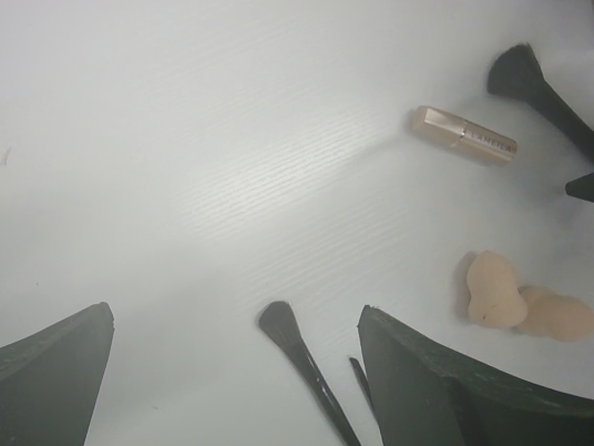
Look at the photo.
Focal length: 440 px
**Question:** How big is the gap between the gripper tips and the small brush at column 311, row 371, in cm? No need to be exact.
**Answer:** 17 cm.

